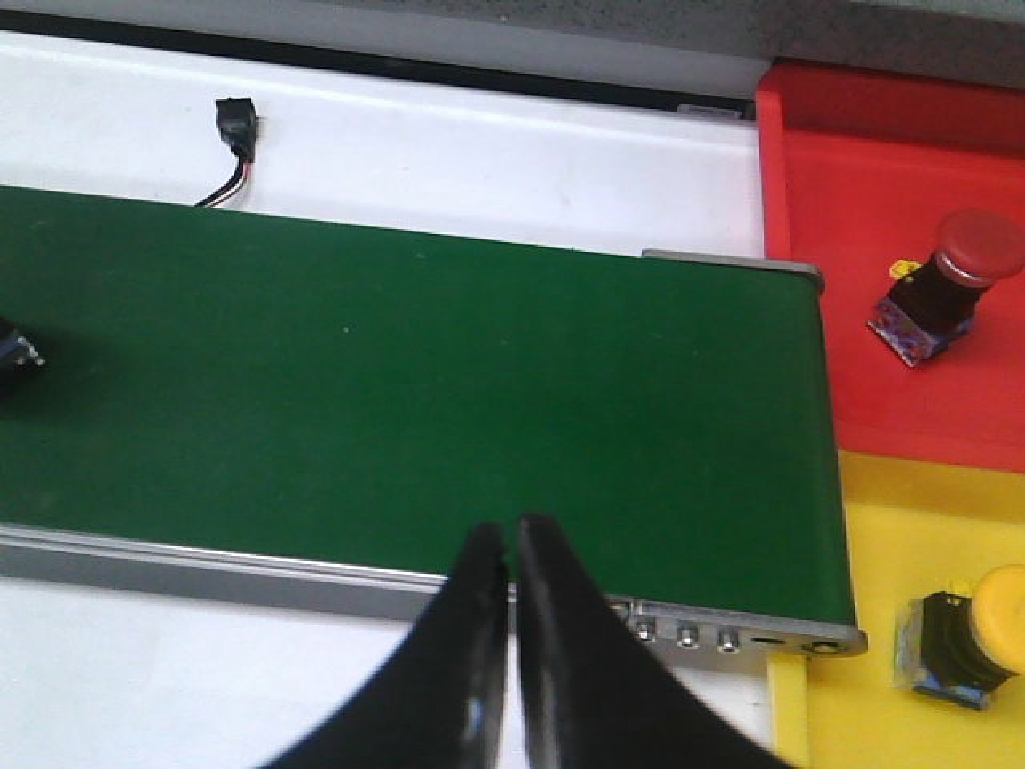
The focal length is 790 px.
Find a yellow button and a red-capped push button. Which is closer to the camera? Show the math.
Yellow button: at (998, 601), depth ≈ 26.7 cm
Red-capped push button: at (980, 252), depth ≈ 34.2 cm
Depths: 26.7 < 34.2
Closer: yellow button
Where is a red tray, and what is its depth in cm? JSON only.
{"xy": [873, 156], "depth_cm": 47.5}
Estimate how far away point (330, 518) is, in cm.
27.8
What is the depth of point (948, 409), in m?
0.39
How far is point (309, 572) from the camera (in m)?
0.27
